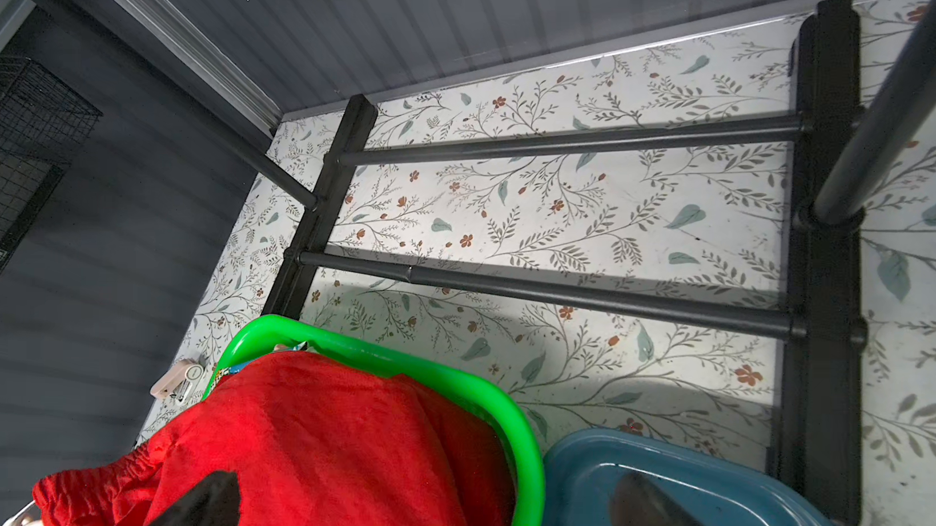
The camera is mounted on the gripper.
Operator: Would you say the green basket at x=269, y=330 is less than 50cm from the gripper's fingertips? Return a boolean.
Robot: True
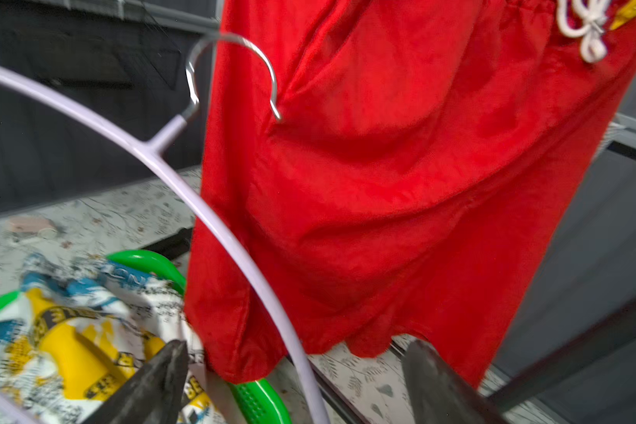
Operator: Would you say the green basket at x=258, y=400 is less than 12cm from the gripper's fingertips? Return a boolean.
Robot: False
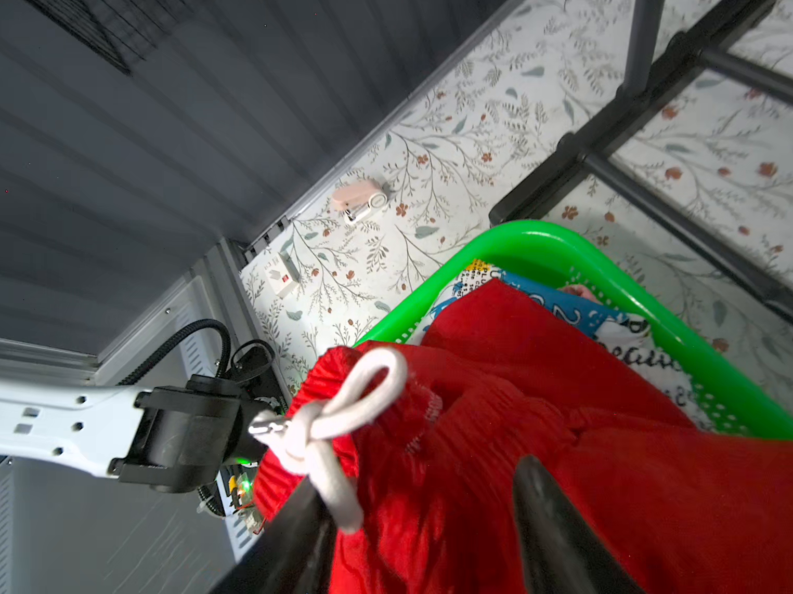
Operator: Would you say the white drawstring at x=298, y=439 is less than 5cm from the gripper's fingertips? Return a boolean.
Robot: True
